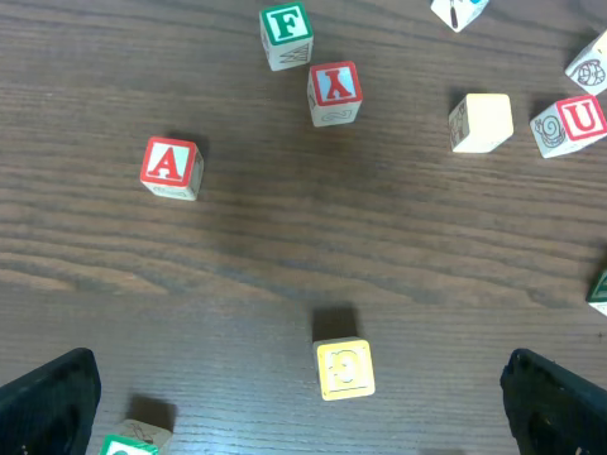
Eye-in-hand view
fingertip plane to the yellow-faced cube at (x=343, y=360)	10.4 centimetres
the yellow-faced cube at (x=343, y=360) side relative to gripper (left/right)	right
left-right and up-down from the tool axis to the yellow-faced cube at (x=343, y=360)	2.6 centimetres right and 9.7 centimetres down
